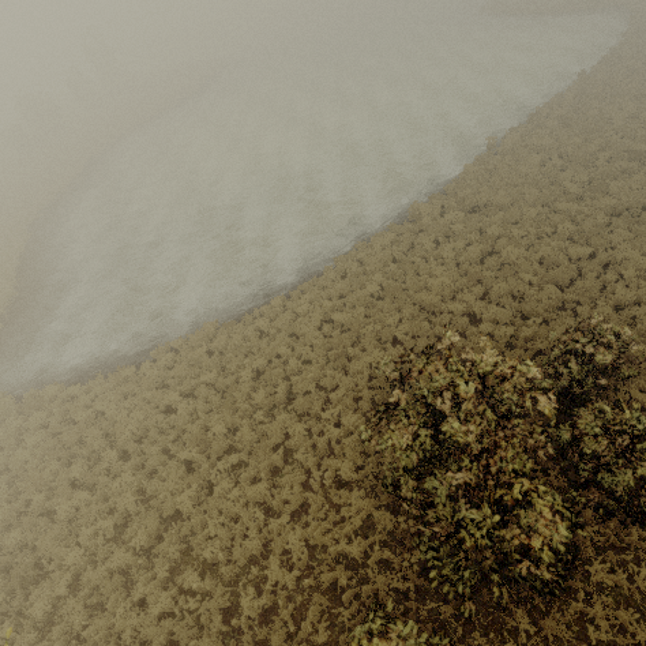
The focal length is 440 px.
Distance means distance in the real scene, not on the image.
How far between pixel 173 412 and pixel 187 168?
23631 mm

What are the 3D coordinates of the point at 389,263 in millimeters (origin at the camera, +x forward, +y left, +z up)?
(17372, -2719, 2450)

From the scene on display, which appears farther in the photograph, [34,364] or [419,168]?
[419,168]

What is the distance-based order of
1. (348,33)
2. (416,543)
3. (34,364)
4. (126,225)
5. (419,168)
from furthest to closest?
1. (348,33)
2. (126,225)
3. (419,168)
4. (34,364)
5. (416,543)

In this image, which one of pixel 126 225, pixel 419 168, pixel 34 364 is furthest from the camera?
pixel 126 225

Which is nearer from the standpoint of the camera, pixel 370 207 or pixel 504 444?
pixel 504 444

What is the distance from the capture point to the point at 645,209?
1644cm

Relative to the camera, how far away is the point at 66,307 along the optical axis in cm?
2233

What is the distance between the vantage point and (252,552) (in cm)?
1099

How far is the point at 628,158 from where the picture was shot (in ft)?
62.2

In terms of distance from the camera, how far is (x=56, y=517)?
532 inches

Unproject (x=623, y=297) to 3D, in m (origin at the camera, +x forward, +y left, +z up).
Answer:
(13.28, -9.56, 0.83)

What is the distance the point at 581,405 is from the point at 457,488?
15.0 feet

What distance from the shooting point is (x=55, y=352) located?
19.9m

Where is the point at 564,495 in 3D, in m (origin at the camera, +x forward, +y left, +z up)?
(9.98, -5.55, -3.90)

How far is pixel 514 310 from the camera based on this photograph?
14.2m

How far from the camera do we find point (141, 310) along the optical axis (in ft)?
67.9

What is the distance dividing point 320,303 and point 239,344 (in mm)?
3455
